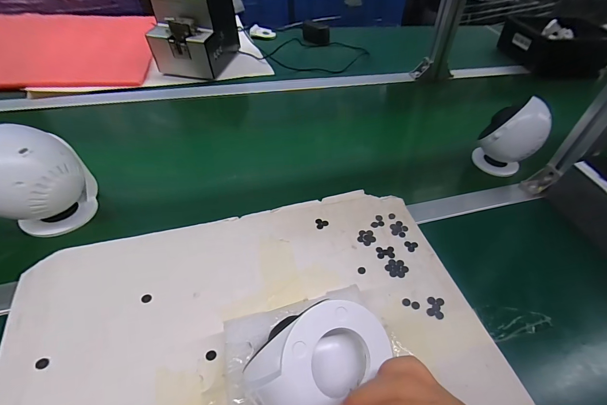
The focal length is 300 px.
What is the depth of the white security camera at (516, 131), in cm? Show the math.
Endpoints: (545, 101), (479, 169)
Actual size ≈ 16.4 cm
Size in the image = sqrt((545 - 479)^2 + (169 - 101)^2) = 95 px
Distance from the camera = focal length * actual size / size in the image = 300 * 16.4 / 95 = 51.8 cm
